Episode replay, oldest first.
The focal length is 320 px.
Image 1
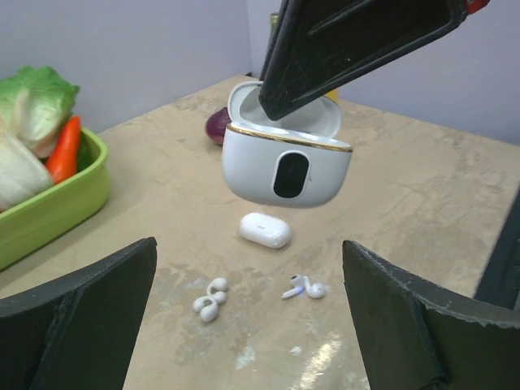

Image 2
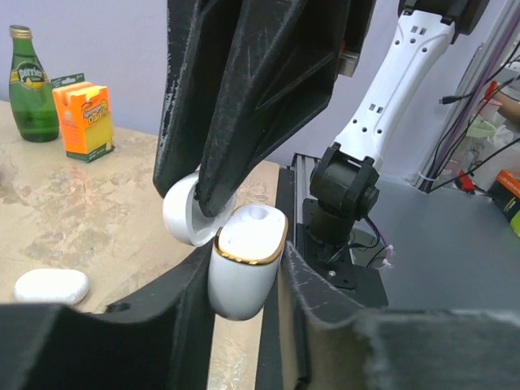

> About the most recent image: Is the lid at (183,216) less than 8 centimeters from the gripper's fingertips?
Yes.
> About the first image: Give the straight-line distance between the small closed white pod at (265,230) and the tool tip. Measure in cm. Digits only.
23.5
